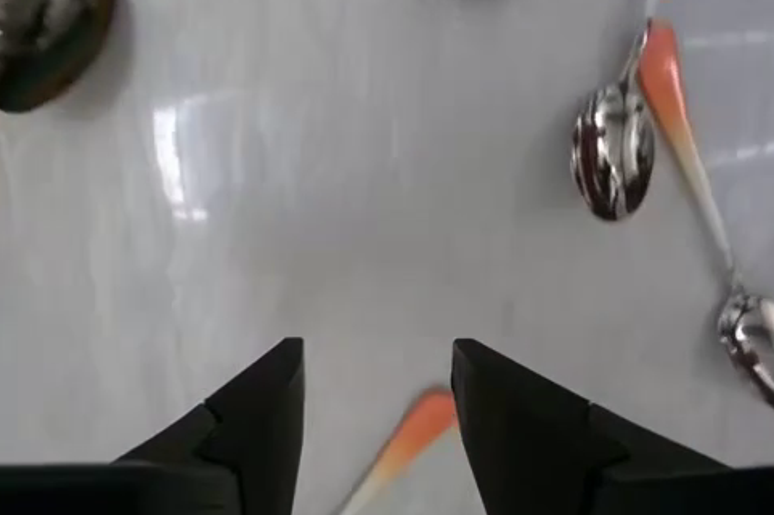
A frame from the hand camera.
Measured against the claw, the spoon at (773,352) lies right.
